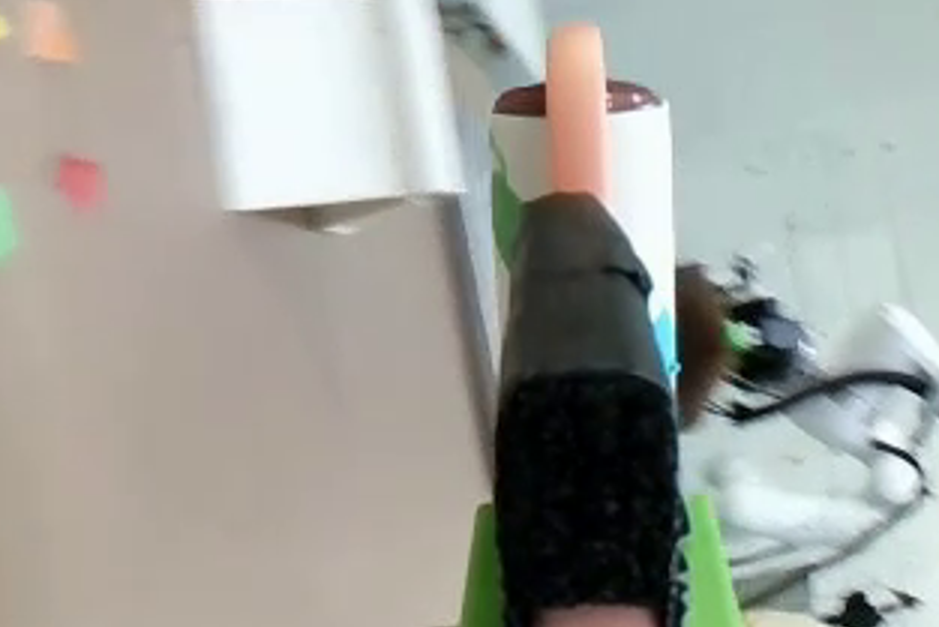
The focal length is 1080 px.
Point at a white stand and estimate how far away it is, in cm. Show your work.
Position in the image: (331, 97)
Edge pixels: (212, 122), (447, 90)
Apparent size = √((447 - 212)² + (122 - 90)²) = 237 px
Actual size ≈ 11.3 cm
Depth = focal length · actual size / apparent size = 1080 · 11.3 / 237 = 51.5 cm
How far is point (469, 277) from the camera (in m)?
0.926
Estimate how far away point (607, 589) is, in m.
0.104
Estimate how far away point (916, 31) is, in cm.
411.2
